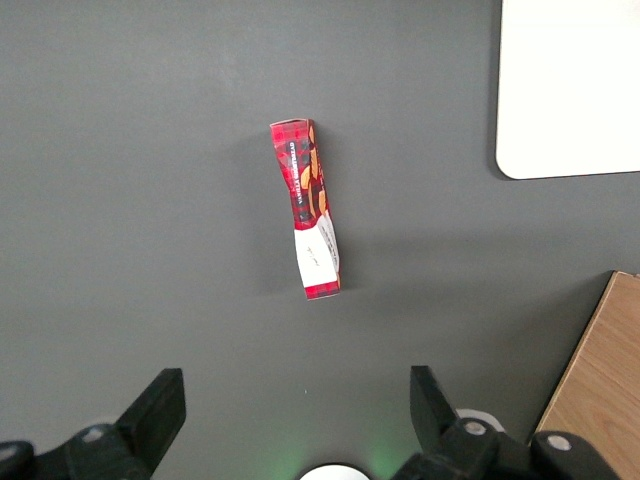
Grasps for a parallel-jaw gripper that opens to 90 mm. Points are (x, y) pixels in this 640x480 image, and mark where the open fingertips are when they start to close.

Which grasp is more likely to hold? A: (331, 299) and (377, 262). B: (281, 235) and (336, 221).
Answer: B

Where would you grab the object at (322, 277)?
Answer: [[280, 239], [330, 201]]

